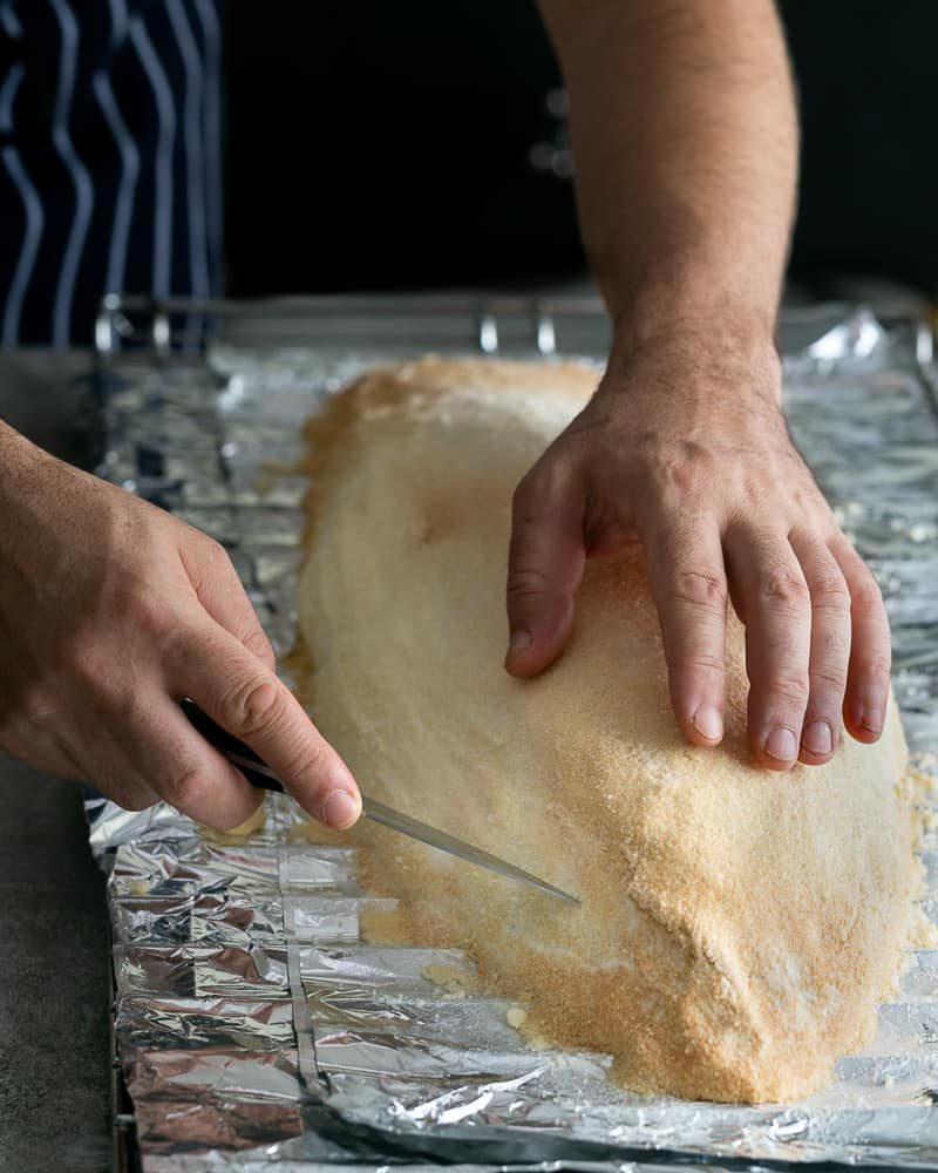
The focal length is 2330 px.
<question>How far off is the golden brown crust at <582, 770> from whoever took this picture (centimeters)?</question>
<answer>Somewhere near 83.4 centimeters.</answer>
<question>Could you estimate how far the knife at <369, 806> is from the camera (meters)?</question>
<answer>The knife at <369, 806> sits about 0.814 meters away.</answer>
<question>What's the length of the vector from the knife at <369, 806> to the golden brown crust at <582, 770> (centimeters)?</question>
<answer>~7.8 centimeters</answer>
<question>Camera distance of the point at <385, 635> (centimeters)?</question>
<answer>96.2 centimeters or so.</answer>
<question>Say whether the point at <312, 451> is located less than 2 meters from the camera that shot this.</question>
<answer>Yep</answer>
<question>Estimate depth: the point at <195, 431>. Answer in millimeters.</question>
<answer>It's about 1136 millimeters away.</answer>
